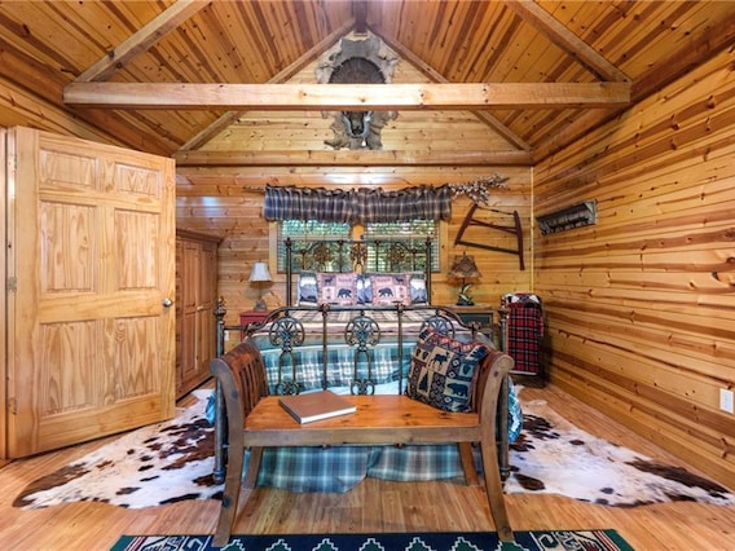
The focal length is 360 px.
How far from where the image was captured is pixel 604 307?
3.14 metres

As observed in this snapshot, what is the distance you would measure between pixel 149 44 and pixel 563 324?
4.57m

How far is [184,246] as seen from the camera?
352cm

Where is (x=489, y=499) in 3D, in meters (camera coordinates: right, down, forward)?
(0.55, 1.02, 1.63)

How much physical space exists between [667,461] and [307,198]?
403 centimetres

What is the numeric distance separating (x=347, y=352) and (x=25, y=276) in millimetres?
2174

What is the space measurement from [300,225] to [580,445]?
3.62 meters

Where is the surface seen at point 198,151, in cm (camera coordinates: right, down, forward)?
(-210, -153, 442)

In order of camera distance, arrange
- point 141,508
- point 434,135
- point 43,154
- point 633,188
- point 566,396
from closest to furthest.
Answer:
point 141,508 < point 43,154 < point 633,188 < point 566,396 < point 434,135

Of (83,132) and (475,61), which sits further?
(475,61)

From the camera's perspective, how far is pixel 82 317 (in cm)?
252

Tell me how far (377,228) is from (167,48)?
2753 millimetres

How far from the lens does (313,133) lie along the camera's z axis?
4532mm

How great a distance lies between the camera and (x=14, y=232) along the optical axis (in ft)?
7.56

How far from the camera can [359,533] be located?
164 cm

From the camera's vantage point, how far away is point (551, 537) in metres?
1.62

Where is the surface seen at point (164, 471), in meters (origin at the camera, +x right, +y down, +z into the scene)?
(-1.22, 1.18, 2.14)

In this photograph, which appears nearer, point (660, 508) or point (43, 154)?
point (660, 508)

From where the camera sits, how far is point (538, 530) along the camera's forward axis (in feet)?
5.45

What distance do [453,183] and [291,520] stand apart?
4.04 metres

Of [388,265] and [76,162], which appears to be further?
[388,265]

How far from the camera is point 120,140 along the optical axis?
140 inches

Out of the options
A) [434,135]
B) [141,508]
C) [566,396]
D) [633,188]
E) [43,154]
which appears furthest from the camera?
[434,135]
